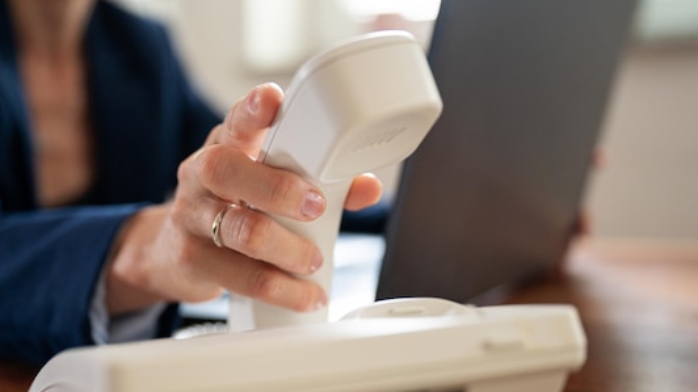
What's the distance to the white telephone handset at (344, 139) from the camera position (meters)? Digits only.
0.638

